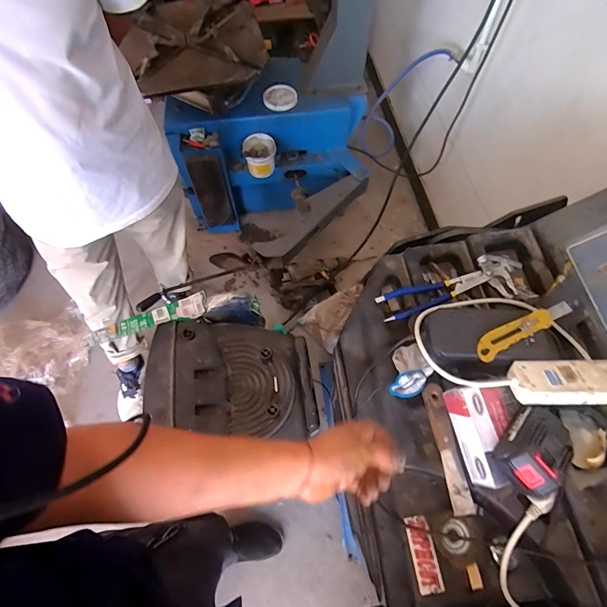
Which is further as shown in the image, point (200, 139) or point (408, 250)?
point (200, 139)

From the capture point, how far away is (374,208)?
68.66 inches

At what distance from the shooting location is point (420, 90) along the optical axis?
161.1 centimetres

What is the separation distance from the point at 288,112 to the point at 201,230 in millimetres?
645

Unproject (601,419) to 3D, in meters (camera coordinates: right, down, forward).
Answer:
(0.462, 0.180, 0.576)

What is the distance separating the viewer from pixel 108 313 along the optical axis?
1092 millimetres

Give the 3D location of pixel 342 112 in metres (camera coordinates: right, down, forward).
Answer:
(0.144, -0.717, 1.387)

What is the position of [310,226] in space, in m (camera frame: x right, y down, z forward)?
(0.025, -0.288, 1.374)

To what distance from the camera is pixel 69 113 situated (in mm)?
647

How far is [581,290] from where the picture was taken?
2.046 ft

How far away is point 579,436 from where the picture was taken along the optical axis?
1.896ft

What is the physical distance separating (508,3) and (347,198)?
0.709m

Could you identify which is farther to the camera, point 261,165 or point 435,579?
point 261,165

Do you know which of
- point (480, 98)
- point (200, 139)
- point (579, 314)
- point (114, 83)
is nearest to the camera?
point (579, 314)

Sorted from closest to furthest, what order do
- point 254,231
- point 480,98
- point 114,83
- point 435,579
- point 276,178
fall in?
1. point 435,579
2. point 114,83
3. point 480,98
4. point 276,178
5. point 254,231

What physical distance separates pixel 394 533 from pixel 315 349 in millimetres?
893

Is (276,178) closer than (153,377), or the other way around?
(153,377)

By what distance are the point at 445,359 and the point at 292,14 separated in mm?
2111

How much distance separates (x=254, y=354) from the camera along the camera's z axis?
827 millimetres

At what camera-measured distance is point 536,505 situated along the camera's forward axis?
0.523m

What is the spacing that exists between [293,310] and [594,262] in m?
1.017

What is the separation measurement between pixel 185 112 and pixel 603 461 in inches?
59.83

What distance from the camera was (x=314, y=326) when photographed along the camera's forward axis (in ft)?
4.792
